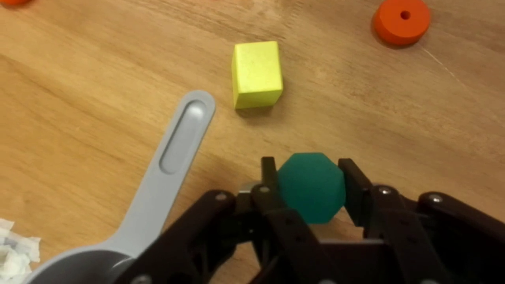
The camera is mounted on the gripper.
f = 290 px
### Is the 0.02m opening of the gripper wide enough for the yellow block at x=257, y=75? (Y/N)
N

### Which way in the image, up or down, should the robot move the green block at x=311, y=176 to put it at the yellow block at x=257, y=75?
up

